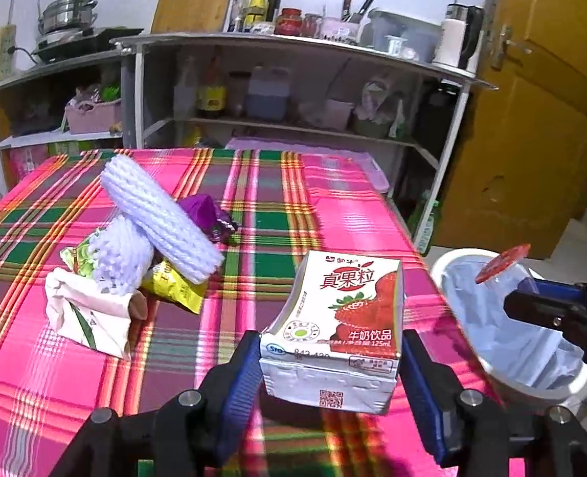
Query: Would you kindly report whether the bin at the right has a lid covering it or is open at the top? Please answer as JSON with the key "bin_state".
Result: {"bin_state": "open"}
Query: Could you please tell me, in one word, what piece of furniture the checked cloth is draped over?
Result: Table
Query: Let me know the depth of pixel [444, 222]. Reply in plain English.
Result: Depth: 119.9 centimetres.
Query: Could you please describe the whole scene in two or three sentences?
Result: Dark gripper jaws hold a small carton with red fruit pictured on it, above a table with a bright pink, green and yellow checked cloth. To the left is a small pile of crumpled wrappers and pale lavender knitted-looking items, while a lined bin stands at the right with another dark gripper holding a clear item with a red top near it. Behind the table are shelves crowded with kitchen items and a brown door.
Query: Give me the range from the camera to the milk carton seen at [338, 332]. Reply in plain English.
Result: Around 11.3 centimetres.
